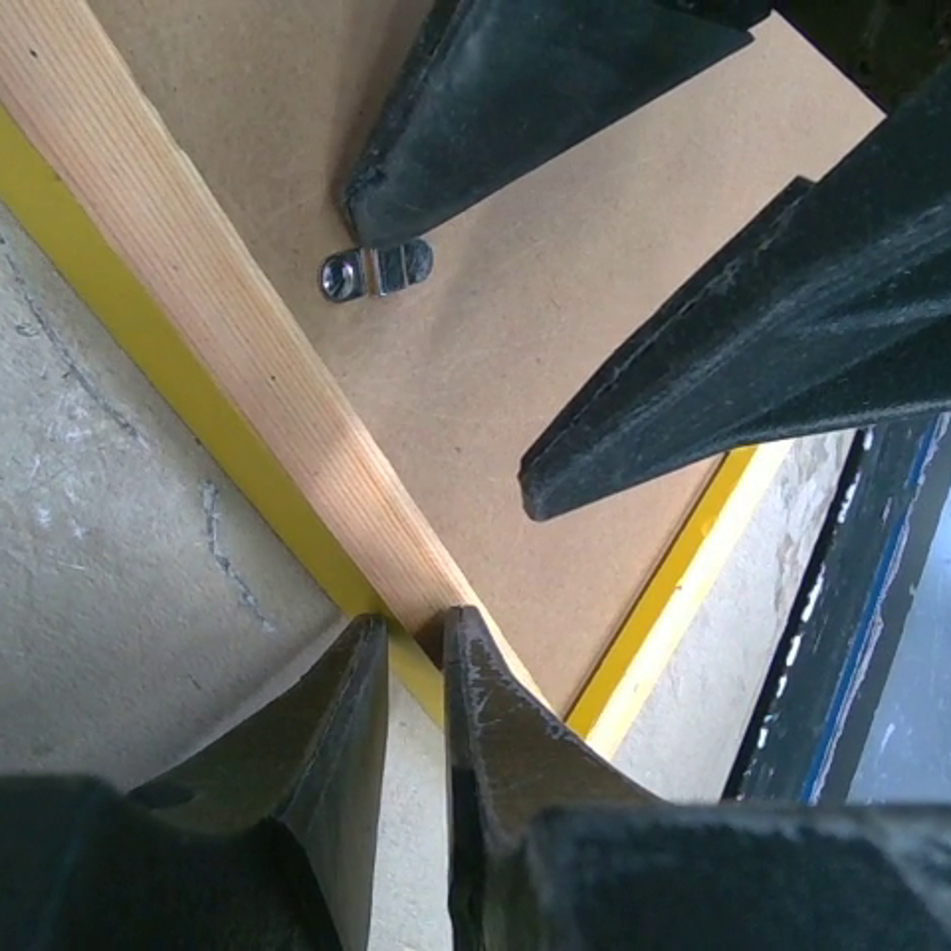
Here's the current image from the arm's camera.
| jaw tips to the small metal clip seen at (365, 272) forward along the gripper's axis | 0.034 metres |
